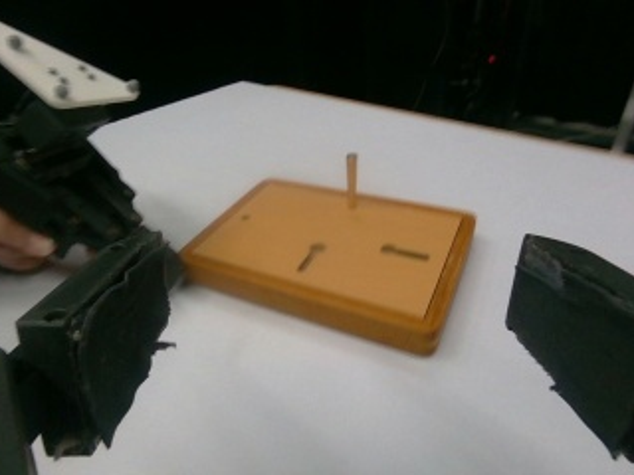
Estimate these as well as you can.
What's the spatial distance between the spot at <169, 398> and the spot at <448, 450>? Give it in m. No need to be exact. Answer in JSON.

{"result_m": 0.13}

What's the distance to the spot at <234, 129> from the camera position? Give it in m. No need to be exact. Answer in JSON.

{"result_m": 0.53}

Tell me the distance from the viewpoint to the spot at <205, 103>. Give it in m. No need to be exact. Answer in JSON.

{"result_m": 0.63}

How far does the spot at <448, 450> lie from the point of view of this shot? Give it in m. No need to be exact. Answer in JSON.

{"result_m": 0.19}

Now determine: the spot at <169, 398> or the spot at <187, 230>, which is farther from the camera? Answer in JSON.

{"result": "spot at <187, 230>"}

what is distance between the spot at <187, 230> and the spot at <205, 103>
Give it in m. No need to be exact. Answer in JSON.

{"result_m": 0.35}

